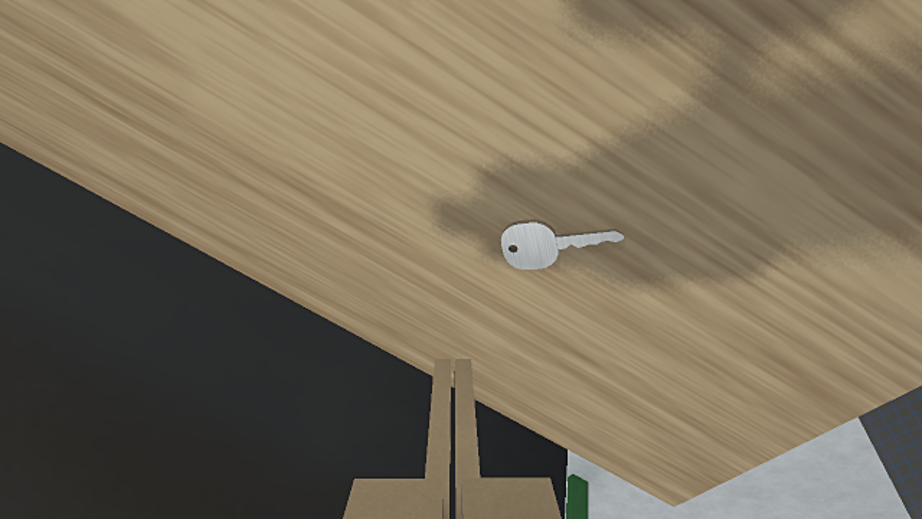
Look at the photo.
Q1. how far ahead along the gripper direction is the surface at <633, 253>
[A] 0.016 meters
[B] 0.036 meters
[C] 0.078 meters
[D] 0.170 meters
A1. C

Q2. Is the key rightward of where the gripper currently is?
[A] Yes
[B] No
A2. A

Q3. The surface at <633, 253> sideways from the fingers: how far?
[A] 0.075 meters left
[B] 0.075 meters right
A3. B

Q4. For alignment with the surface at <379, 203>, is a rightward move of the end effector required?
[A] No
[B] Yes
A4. A

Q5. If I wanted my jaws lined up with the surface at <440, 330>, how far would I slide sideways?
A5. 0.007 meters left

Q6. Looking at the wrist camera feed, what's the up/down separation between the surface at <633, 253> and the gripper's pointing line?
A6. 0.017 meters up

